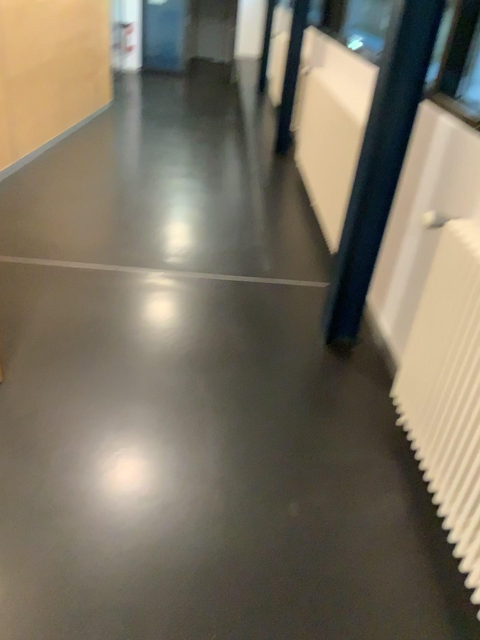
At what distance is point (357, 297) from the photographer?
2.50m

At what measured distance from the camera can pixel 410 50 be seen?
1951mm

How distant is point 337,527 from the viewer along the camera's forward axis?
169 centimetres

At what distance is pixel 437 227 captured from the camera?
1.87m

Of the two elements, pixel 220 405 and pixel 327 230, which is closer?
pixel 220 405

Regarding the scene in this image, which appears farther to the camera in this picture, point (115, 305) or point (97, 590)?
point (115, 305)

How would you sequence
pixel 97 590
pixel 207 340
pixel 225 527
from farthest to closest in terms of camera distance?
1. pixel 207 340
2. pixel 225 527
3. pixel 97 590

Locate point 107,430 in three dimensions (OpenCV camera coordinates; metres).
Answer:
(-0.48, 0.43, 1.95)

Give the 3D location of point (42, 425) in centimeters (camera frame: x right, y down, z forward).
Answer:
(-72, 41, 194)

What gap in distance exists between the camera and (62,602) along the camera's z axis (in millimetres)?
1410

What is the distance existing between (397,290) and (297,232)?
1484 mm

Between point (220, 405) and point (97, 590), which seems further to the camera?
point (220, 405)

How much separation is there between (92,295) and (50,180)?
2161mm

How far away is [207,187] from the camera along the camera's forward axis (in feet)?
15.1

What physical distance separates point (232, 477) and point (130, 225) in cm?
229

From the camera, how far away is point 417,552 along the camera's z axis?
164cm

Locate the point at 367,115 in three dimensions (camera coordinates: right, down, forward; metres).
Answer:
(0.50, -0.76, 2.05)

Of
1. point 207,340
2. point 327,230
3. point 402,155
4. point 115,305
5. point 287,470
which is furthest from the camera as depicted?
point 327,230

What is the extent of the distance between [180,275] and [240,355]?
0.80 m

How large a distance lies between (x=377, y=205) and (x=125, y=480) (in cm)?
148

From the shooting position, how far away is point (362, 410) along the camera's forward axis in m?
2.18

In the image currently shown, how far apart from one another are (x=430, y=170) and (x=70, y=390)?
1.65m

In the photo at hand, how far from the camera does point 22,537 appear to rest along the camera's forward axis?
156 centimetres
